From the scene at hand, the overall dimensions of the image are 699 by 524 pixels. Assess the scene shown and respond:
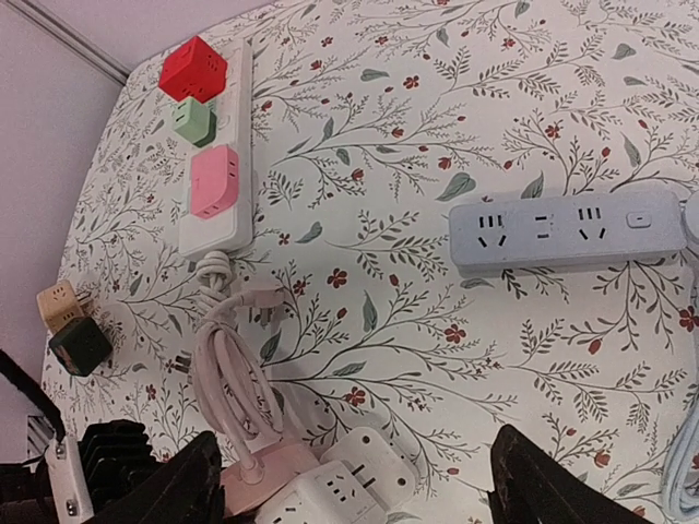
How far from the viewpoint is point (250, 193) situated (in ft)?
1.18

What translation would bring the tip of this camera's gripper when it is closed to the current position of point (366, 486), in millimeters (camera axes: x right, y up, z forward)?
(10, -105, 134)

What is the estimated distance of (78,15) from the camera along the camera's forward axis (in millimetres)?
473

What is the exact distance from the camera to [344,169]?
1.087 ft

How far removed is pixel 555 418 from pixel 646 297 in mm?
107

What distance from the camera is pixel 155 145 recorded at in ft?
1.58

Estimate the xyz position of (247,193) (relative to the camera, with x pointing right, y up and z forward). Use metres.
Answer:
(-0.102, 0.066, 0.355)

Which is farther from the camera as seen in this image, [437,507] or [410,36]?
[410,36]

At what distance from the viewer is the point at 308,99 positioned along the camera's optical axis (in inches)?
14.81

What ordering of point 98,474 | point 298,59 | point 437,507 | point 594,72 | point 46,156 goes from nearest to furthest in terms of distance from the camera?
point 98,474
point 437,507
point 594,72
point 298,59
point 46,156

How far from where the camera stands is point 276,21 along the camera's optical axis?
1.494 feet

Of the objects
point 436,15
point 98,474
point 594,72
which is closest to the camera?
point 98,474

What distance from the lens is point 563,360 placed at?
220 mm

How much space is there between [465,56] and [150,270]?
42.3cm

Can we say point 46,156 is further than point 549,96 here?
Yes

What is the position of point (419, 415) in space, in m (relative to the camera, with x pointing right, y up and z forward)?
(0.049, -0.111, 0.249)

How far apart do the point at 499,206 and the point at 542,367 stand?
11.4 cm

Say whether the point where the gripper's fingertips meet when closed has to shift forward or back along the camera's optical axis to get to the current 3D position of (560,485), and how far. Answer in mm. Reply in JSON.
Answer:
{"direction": "back", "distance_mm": 34}

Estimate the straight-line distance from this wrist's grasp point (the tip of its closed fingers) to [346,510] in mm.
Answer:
135

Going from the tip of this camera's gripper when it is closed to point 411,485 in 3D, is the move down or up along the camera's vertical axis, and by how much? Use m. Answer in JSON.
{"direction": "down", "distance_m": 0.101}

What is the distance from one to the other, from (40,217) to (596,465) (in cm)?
85.7

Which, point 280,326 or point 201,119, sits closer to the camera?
point 280,326

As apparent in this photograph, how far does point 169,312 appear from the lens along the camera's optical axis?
0.37 meters

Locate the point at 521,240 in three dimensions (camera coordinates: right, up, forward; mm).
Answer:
(112, 13, 227)

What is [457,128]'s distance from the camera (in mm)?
298

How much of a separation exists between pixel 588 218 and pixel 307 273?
0.22 metres

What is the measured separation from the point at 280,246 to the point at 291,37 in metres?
0.29
